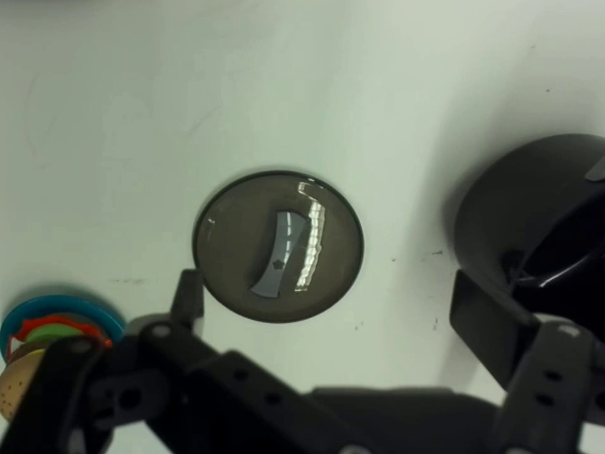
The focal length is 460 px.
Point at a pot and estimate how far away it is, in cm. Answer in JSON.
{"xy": [517, 208], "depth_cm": 22.7}
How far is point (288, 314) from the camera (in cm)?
33.4
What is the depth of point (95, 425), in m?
0.105
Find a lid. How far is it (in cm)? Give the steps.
Position in the image: (233, 252)
Edges: (193, 247), (363, 247)
Size in pixels = 363 - 193 = 170 px
Physical size: about 11.4 cm
Distance = focal length * physical size / size in pixels = 460 * 11.4 / 170 = 30.8 cm
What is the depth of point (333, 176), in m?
0.289
